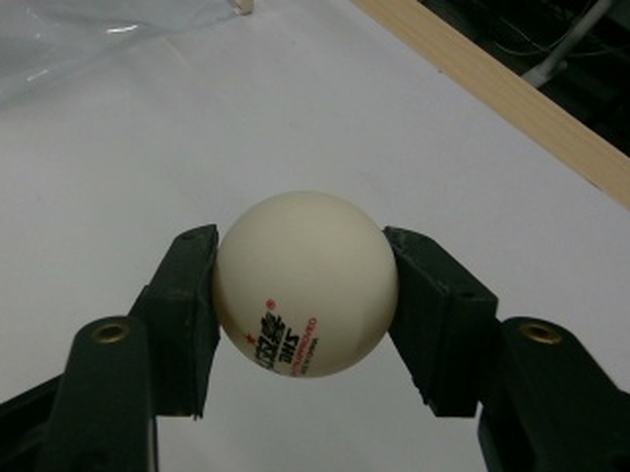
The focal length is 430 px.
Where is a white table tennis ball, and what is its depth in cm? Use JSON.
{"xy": [304, 270], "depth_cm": 7.4}
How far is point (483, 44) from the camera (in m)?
1.443
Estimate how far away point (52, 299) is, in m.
0.202
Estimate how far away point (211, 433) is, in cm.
18.6
